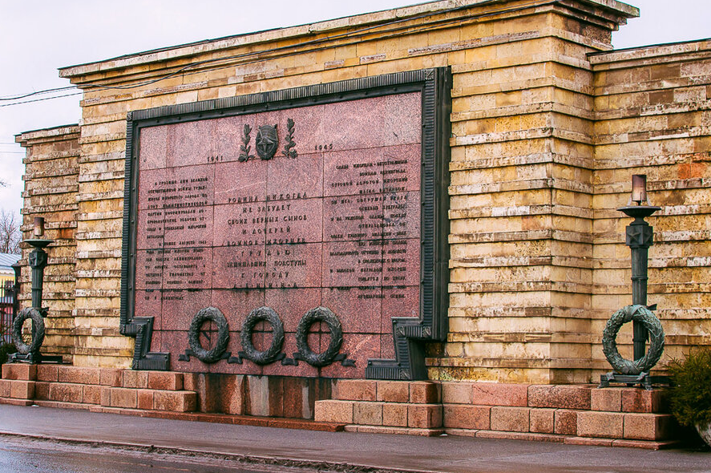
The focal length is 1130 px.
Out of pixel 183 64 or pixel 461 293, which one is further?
pixel 183 64

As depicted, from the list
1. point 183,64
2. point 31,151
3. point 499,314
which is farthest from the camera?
point 31,151

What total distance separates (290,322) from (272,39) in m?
5.14

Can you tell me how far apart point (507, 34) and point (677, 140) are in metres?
3.07

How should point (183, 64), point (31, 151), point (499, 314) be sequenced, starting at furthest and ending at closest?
point (31, 151) > point (183, 64) > point (499, 314)

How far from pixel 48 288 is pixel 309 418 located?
9.30m

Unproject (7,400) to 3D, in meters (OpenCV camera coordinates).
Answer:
(-7.15, 3.37, 23.16)

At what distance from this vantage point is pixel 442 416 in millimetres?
17822

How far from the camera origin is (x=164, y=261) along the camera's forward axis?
21523 millimetres

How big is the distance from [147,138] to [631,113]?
9.39 meters

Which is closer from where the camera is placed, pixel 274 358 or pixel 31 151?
pixel 274 358

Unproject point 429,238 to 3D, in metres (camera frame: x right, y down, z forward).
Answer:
(1.16, 0.03, 17.99)

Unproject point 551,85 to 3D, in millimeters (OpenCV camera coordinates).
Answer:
(2992, -2304, 17372)

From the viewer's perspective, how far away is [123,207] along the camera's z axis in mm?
22467

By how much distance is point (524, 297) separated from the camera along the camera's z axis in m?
17.4

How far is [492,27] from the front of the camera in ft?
59.3

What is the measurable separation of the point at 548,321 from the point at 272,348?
5010 millimetres

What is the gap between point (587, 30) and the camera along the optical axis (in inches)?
723

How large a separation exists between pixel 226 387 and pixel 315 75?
579cm

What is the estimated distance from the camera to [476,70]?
18125 mm

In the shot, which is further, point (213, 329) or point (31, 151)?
point (31, 151)

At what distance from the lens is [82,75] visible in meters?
23.4

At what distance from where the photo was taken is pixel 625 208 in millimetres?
16047
